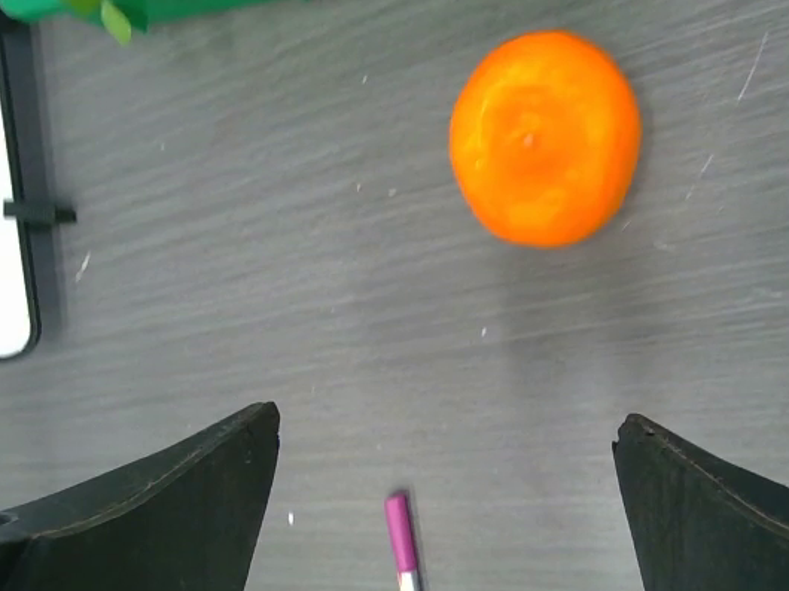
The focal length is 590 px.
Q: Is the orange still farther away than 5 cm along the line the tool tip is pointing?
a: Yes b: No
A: a
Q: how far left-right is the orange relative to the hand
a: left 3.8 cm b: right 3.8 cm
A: b
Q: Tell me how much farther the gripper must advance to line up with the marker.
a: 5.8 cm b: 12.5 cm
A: a
